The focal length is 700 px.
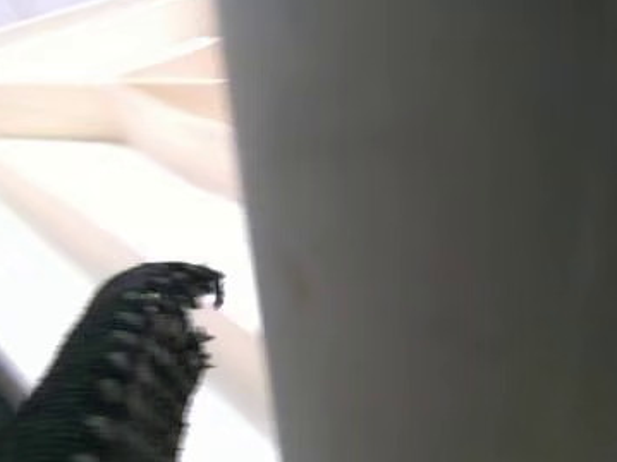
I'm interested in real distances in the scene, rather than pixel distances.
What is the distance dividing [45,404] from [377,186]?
4.2 centimetres

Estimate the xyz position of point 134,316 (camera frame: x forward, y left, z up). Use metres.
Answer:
(0.079, 0.020, -0.010)

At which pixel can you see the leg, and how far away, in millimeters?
[542, 258], 44 millimeters

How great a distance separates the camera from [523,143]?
0.041m

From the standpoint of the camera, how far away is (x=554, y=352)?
4.8cm

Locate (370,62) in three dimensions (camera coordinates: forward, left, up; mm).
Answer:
(43, -4, 10)

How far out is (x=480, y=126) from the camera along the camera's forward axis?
42 millimetres

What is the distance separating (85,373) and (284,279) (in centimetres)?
2.9

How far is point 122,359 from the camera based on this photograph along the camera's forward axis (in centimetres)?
7.3

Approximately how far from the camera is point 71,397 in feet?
0.221

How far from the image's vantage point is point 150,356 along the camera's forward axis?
7.6 cm

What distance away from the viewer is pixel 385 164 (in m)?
0.045

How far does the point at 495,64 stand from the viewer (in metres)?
0.040

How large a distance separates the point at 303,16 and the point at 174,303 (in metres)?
0.051
